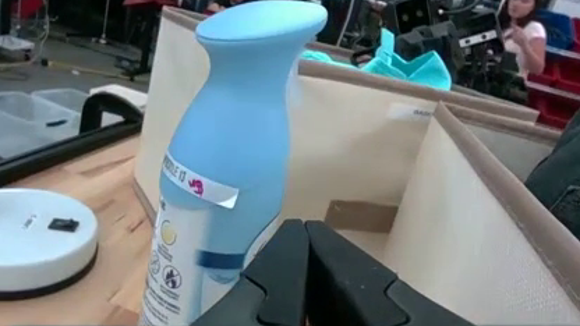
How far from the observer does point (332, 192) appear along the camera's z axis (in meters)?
0.357

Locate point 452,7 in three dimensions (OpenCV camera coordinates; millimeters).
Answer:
(202, -194, 575)

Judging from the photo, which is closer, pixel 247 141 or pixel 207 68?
pixel 247 141

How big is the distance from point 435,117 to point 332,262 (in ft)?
0.947

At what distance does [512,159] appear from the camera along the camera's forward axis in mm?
349

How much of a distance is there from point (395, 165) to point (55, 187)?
36.1cm

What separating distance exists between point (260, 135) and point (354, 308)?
0.129 m

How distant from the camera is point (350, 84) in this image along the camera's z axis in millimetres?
332

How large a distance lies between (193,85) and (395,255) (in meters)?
0.212

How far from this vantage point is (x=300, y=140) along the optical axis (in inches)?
13.24

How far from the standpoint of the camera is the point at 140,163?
0.511m

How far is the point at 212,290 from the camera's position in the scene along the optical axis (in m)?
0.208

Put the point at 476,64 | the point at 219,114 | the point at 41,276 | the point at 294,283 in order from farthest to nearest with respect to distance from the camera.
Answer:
1. the point at 476,64
2. the point at 41,276
3. the point at 219,114
4. the point at 294,283

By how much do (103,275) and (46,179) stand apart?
0.195 metres

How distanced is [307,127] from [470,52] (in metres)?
0.314

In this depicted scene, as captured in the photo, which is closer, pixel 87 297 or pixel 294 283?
pixel 294 283

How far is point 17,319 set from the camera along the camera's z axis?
298 mm

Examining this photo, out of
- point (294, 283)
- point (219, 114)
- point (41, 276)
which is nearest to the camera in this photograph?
point (294, 283)

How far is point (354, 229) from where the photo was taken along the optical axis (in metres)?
0.369

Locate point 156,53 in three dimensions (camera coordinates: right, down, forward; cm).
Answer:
(-13.7, -11.2, 45.7)

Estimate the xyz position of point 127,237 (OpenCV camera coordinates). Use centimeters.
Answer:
(-15.4, 7.1, 42.0)

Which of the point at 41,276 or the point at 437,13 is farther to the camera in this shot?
the point at 437,13

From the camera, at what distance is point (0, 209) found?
36.9 centimetres
